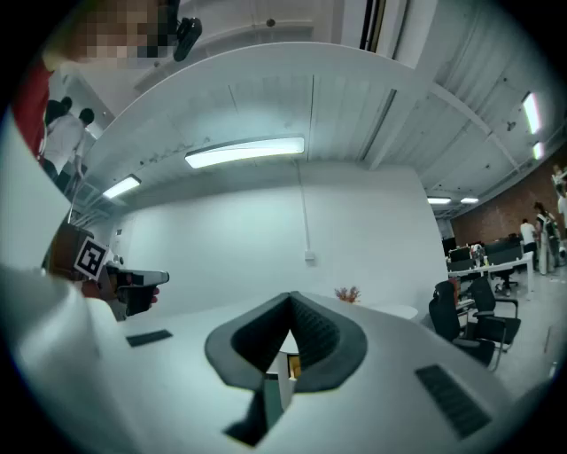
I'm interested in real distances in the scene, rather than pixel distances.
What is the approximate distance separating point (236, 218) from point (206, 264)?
2.109 feet

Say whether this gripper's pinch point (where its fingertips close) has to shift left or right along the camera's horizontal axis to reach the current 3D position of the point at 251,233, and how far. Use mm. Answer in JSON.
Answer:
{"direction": "left", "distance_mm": 403}

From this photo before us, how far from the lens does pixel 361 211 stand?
4.908 ft

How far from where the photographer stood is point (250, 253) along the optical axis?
4.558 ft

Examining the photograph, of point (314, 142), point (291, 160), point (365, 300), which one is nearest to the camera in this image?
point (365, 300)

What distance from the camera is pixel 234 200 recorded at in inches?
63.25

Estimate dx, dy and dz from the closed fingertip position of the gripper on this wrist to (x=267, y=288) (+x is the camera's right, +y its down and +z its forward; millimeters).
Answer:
(-203, 582, 1159)

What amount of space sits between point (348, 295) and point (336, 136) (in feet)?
5.721

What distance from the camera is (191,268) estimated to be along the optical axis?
4.418ft

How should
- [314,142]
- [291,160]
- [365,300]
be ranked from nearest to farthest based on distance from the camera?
[365,300], [314,142], [291,160]

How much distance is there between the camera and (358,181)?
5.379 ft

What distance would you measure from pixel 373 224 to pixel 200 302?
219.1 cm

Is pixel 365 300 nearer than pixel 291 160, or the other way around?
pixel 365 300

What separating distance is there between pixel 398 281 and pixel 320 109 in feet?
6.703

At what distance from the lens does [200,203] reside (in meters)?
1.624

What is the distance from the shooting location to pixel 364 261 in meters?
1.310

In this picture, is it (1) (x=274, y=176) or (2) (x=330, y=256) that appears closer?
(2) (x=330, y=256)

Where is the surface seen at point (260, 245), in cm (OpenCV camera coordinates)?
(-29.1, 21.0, 141.3)

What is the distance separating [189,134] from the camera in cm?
113.5

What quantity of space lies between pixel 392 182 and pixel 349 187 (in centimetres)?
77.3

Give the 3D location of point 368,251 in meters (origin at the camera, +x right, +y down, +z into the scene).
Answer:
(0.891, 0.285, 1.341)

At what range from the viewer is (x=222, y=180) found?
1.726 meters

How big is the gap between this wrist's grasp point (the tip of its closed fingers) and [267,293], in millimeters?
1316

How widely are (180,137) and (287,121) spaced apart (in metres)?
1.257

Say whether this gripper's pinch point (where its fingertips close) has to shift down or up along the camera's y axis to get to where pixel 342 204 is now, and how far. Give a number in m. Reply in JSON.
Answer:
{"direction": "up", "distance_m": 0.311}
